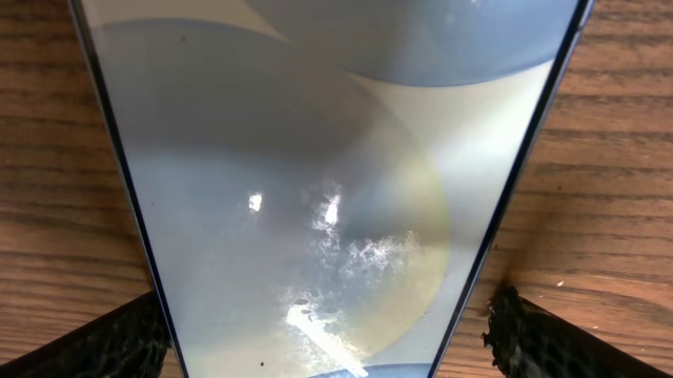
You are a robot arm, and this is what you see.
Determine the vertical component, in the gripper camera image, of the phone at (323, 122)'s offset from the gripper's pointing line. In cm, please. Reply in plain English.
Nudge it 5.5 cm up.
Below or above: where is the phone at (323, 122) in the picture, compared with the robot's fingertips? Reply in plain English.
In the picture, the phone at (323, 122) is above the robot's fingertips.
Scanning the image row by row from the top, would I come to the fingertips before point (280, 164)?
No.
